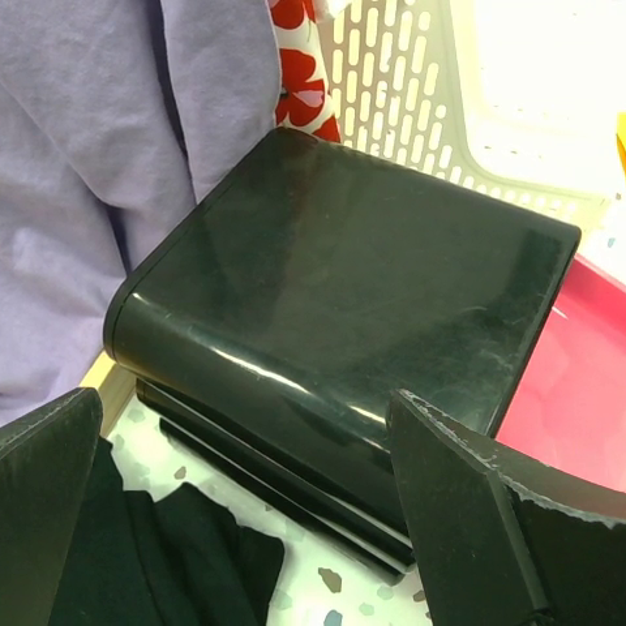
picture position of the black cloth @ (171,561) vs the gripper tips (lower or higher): lower
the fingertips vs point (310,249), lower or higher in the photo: lower
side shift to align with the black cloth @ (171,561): left: 5.0 cm
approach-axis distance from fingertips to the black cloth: 1.1 cm
